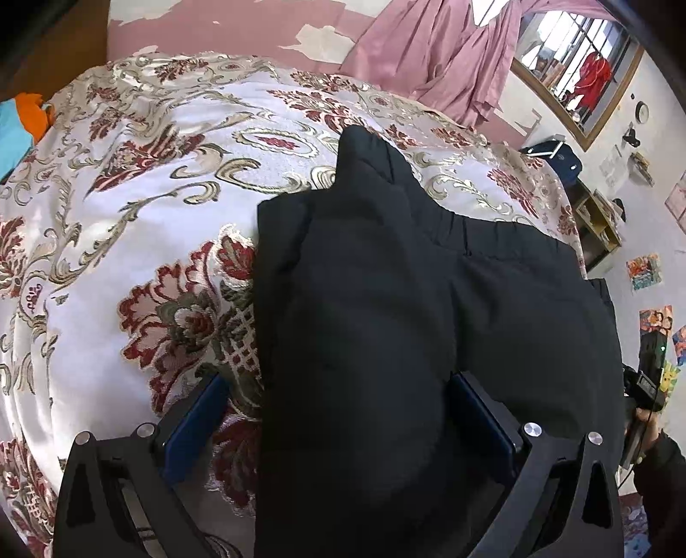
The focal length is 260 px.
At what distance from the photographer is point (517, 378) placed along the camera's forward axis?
0.11 m

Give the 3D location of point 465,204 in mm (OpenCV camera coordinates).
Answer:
(218, -163, 395)

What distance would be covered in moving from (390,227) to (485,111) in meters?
1.26

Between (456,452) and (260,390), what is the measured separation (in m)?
0.09

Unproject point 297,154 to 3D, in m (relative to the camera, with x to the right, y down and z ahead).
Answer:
(-0.038, -0.132, 0.212)

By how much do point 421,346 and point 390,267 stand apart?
0.121 feet

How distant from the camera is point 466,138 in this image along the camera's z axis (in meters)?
0.76

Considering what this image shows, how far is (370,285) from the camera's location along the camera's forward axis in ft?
0.36

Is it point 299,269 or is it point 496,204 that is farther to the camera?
point 496,204

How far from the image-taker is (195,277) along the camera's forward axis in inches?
4.38

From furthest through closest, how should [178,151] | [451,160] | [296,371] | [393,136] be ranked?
1. [393,136]
2. [451,160]
3. [178,151]
4. [296,371]

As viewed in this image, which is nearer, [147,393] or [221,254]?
[147,393]

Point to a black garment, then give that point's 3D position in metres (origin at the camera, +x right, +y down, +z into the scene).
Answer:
(363, 321), at (0.009, 0.008, 0.100)

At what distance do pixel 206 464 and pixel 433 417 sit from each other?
0.09 metres

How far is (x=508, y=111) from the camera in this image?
0.85 meters

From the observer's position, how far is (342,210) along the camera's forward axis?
0.13m

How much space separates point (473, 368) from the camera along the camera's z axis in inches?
4.62

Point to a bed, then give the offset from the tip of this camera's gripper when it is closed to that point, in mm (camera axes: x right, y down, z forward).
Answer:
(128, 239), offset (-122, -70, -17)

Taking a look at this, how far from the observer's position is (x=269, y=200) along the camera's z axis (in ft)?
0.48
